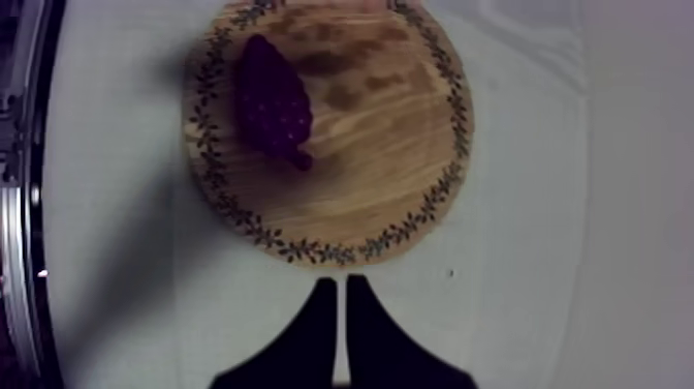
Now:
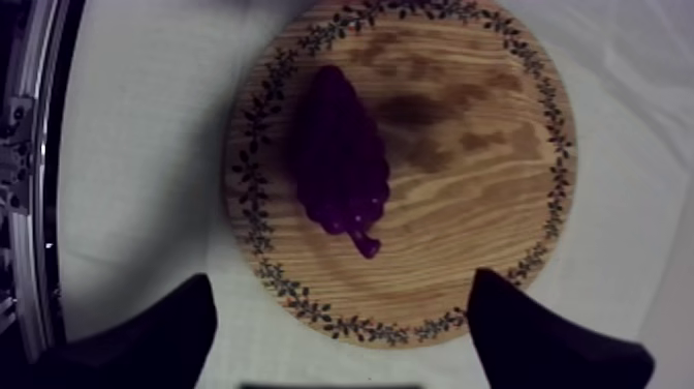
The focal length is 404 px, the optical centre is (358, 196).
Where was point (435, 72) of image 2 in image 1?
[336, 34]
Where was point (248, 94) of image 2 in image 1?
[196, 62]
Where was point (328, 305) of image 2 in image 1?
[280, 230]
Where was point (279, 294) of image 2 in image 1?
[237, 223]
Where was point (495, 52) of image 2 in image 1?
[381, 13]
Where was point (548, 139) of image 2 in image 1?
[439, 74]
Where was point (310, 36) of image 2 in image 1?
[239, 16]
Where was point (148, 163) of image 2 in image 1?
[121, 127]
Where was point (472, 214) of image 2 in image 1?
[387, 141]
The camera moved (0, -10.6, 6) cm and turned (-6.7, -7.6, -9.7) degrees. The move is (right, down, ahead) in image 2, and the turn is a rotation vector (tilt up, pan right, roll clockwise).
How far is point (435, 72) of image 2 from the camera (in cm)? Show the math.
Same point in image 1: (336, 34)
Lens distortion: too large to triangulate
Depth by eye ~ 29.2 cm
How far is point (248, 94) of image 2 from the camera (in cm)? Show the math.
Same point in image 1: (196, 62)
Lens distortion: too large to triangulate
Depth by eye ~ 26.2 cm
